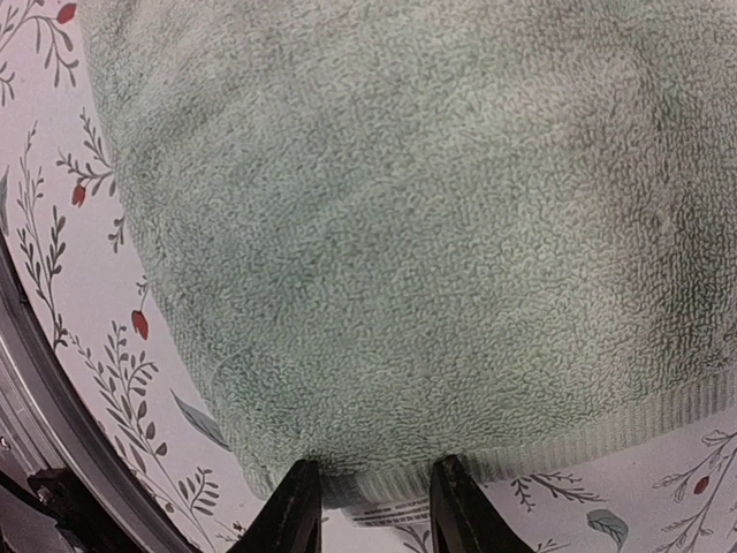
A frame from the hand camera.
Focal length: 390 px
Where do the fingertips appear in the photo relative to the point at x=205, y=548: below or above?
The fingertips appear above the point at x=205, y=548 in the photo.

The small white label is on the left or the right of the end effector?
The small white label is positioned to the gripper's right.

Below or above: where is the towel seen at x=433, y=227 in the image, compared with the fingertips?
In the image, the towel seen at x=433, y=227 is above the fingertips.

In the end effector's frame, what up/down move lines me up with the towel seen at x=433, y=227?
The up/down move of the end effector in its own frame that lines it up with the towel seen at x=433, y=227 is 0.063 m up.

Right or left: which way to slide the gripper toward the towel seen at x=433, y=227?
Compared with the jaws, the towel is off to the right.

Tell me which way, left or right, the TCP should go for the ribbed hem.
Relative to the gripper, the ribbed hem is on the right.

